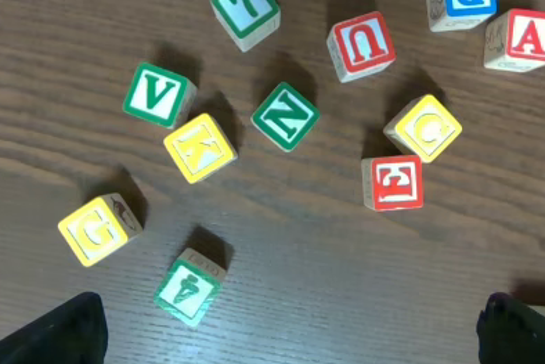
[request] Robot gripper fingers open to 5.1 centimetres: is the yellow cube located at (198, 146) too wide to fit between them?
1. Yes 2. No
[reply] 2
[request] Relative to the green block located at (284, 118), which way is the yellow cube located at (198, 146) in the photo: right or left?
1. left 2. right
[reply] 1
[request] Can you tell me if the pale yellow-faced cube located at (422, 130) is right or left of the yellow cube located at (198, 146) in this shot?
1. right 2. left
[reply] 1
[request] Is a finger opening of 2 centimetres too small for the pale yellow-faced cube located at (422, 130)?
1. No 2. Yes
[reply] 2
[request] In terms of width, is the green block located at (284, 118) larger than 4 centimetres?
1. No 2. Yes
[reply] 1
